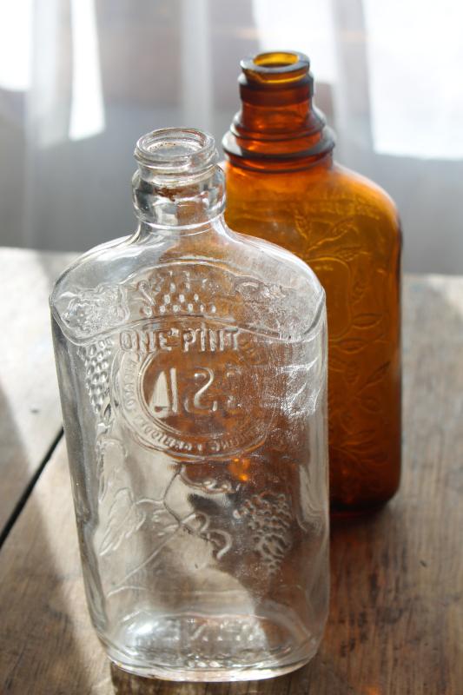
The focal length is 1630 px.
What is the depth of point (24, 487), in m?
0.690
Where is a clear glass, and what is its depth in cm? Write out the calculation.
Position in the image: (198, 433)
Opposite edges: (172, 129), (220, 680)
Size in pixels = sqrt((220 - 172)^2 + (680 - 129)^2) = 553 px
Physical size ≈ 19.6 cm
Depth = focal length * physical size / size in pixels = 1630 * 19.6 / 553 = 57.8 cm
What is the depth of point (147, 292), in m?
0.563
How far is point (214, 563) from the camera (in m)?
0.597
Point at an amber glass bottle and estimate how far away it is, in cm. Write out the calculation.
Position in the image: (334, 250)
Opposite edges: (265, 56), (390, 497)
Size in pixels = sqrt((390 - 265)^2 + (497 - 56)^2) = 458 px
Physical size ≈ 17.7 cm
Depth = focal length * physical size / size in pixels = 1630 * 17.7 / 458 = 63.0 cm
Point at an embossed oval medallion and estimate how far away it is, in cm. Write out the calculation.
Position in the image: (194, 388)
Opposite edges: (121, 357), (270, 420)
Size in pixels = sqrt((270 - 121)^2 + (420 - 357)^2) = 162 px
Physical size ≈ 5.7 cm
Depth = focal length * physical size / size in pixels = 1630 * 5.7 / 162 = 57.4 cm
